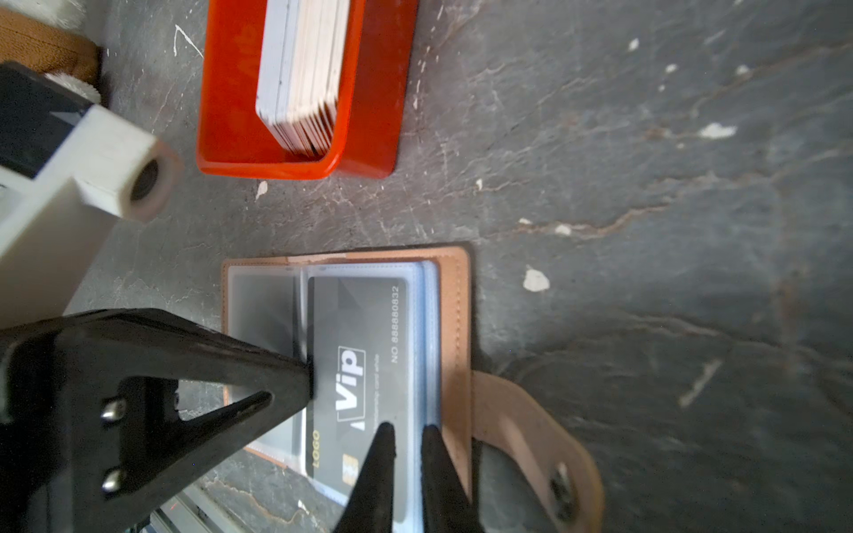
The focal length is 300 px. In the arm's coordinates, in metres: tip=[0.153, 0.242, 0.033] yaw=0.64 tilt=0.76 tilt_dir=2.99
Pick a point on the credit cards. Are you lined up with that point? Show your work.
Credit cards: at (300, 69)
Going straight down, the gripper lands at: (431, 417)
Gap right in the image ~ -0.026 m
Gap up in the image ~ 0.112 m
Image right, in the arm's axes = (cos(yaw), sin(yaw)) = (cos(0.64), sin(0.64)) = (0.802, 0.597)
Image up, in the arm's axes = (-sin(yaw), cos(yaw)) = (-0.597, 0.802)
Move = gap right * image right + gap up * image up = -0.026 * (0.802, 0.597) + 0.112 * (-0.597, 0.802) = (-0.088, 0.074) m
New position = tip + move = (0.153, 0.242) + (-0.088, 0.074) = (0.065, 0.316) m
Distance to move = sqrt((-0.088)**2 + 0.074**2) = 0.115 m
Lined up (within 0.02 m)? 0.115 >= 0.02, so no
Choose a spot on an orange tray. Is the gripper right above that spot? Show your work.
Orange tray: at (221, 116)
Going straight down, the gripper lands at: (431, 417)
Gap right in the image ~ -0.093 m
Gap up in the image ~ 0.120 m
Image right, in the arm's axes = (cos(yaw), sin(yaw)) = (cos(0.64), sin(0.64)) = (0.802, 0.597)
Image up, in the arm's axes = (-sin(yaw), cos(yaw)) = (-0.597, 0.802)
Move = gap right * image right + gap up * image up = -0.093 * (0.802, 0.597) + 0.120 * (-0.597, 0.802) = (-0.146, 0.041) m
New position = tip + move = (0.153, 0.242) + (-0.146, 0.041) = (0.007, 0.283) m
Distance to move = sqrt((-0.146)**2 + 0.041**2) = 0.152 m
Lined up (within 0.02 m)? 0.152 >= 0.02, so no
